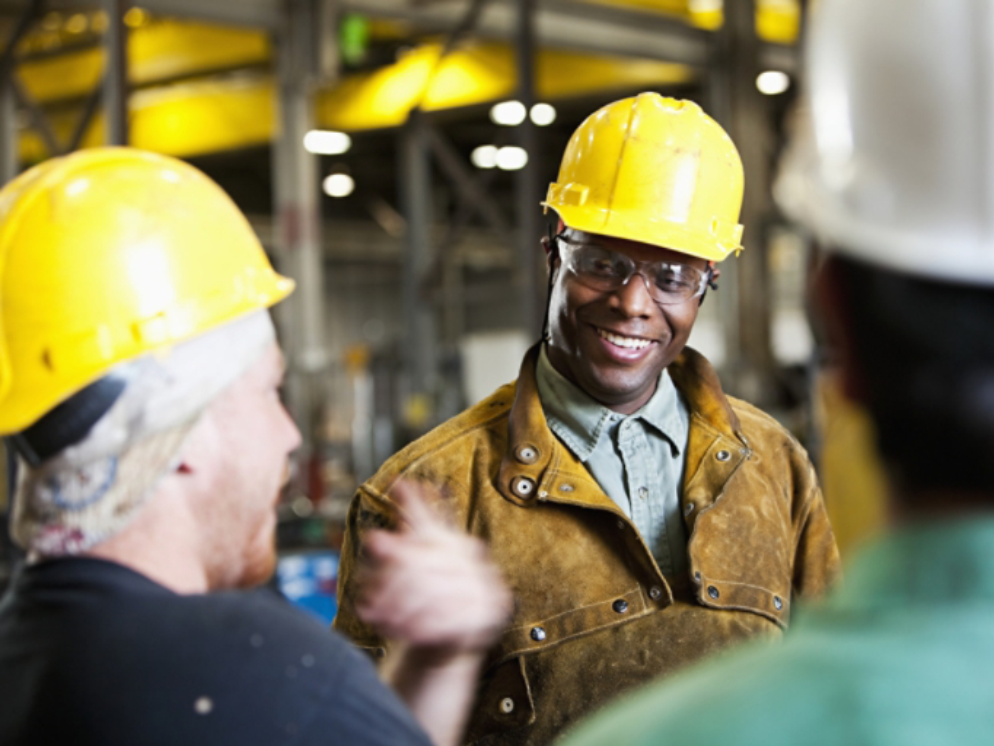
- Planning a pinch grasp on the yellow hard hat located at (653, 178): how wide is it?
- 0.20 meters
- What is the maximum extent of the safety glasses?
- Looks like 0.16 meters.
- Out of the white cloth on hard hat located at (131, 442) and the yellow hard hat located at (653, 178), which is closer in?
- The white cloth on hard hat is the nearer one.
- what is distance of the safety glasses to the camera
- Close to 2.01 meters.
